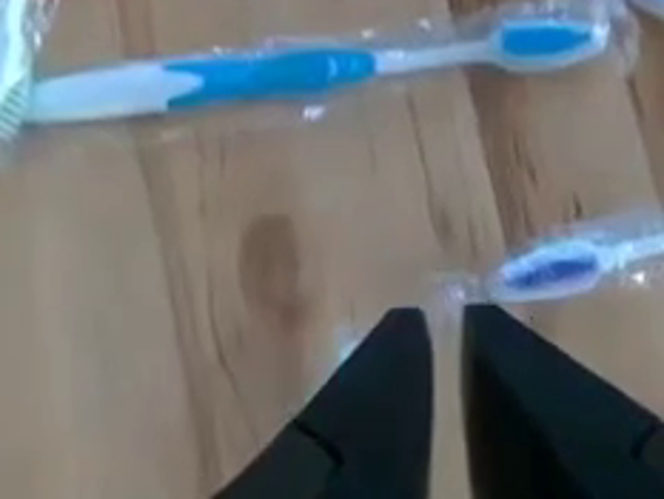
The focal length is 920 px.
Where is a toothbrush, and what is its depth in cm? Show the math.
Position in the image: (537, 41)
Edge pixels: (28, 114), (612, 25)
Size in the image = √((612 - 28)² + (114 - 25)²) = 591 px
True size ≈ 16.7 cm
Depth = focal length · true size / size in the image = 920 · 16.7 / 591 = 26.0 cm
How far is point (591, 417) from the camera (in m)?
0.07
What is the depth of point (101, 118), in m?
0.26
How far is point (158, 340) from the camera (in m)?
0.25
